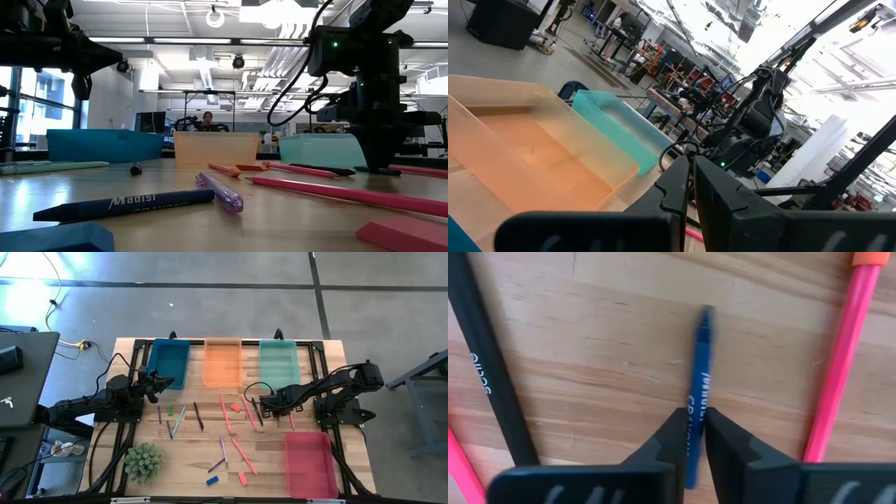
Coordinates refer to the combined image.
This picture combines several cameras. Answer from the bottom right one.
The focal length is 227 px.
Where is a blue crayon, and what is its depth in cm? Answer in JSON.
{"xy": [697, 385], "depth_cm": 9.6}
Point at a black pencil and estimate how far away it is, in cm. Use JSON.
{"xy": [491, 372], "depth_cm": 9.3}
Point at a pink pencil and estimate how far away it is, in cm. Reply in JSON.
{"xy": [841, 363], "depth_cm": 9.5}
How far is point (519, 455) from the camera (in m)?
0.11
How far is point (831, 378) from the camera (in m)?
0.10
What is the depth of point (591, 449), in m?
0.11
